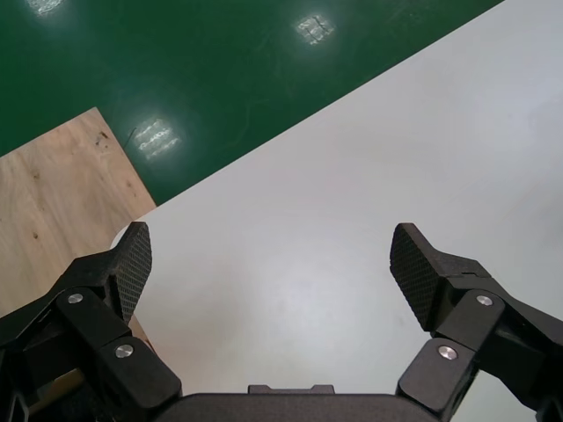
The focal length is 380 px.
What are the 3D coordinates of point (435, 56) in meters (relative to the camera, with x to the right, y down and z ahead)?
(0.220, -0.223, 0.572)

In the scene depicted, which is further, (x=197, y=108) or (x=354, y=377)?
(x=197, y=108)

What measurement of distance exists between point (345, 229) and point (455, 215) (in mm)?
156

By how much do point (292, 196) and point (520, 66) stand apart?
0.398 m

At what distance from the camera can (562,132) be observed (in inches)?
23.16

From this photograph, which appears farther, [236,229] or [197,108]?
[197,108]

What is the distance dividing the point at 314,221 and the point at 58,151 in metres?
0.699

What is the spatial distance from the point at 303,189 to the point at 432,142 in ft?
0.642

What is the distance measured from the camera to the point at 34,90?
95.0 cm

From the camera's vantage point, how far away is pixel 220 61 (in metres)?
1.045

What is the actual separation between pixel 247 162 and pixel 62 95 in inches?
29.05

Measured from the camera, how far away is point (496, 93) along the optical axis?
58.0 cm

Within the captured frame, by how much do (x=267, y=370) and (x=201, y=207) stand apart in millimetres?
220

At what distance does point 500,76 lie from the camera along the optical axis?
58.6 cm

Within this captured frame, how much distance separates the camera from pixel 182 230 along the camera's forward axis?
0.477 metres

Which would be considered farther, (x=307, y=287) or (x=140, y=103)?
(x=140, y=103)

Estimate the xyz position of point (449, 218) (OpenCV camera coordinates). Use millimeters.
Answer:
(225, 10, 538)

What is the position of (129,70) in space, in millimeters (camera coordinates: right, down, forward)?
(-409, -378, 1001)

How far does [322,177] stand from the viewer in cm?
51.8

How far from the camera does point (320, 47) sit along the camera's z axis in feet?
3.609

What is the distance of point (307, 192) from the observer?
0.511 metres
